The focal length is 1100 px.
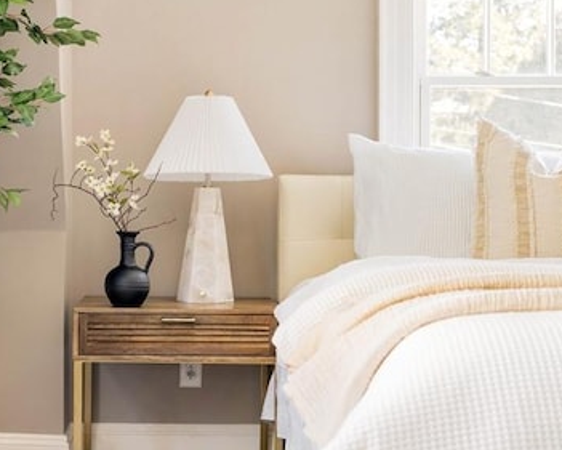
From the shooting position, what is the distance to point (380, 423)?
5.91 feet

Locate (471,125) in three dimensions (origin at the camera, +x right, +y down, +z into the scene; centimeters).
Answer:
(68, -36, 397)

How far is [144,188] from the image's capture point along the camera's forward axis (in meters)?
3.77

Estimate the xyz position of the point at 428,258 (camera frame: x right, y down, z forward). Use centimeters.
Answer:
(40, 9, 303)

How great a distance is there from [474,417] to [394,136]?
2136 mm

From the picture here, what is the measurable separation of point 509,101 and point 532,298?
6.42 feet

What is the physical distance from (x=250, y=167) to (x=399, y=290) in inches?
47.9

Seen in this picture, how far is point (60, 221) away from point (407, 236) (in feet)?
3.67

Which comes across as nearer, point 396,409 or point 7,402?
point 396,409

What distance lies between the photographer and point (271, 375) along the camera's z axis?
359cm

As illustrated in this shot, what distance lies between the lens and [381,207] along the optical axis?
3432 mm

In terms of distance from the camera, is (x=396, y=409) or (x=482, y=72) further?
(x=482, y=72)

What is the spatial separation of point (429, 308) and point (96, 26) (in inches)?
81.8

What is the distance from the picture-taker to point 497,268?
236 centimetres

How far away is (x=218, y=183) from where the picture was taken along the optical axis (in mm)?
3821

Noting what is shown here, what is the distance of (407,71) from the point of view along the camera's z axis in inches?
151

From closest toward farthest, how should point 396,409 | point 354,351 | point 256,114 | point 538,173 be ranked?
point 396,409 < point 354,351 < point 538,173 < point 256,114

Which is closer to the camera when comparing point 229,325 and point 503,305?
point 503,305

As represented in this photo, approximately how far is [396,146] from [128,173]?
0.89 m

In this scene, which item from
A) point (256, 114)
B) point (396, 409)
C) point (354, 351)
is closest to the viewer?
point (396, 409)

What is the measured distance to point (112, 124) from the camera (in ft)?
12.3

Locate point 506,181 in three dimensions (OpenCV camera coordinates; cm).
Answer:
(65, -13, 320)

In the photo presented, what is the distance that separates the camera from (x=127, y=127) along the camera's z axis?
148 inches
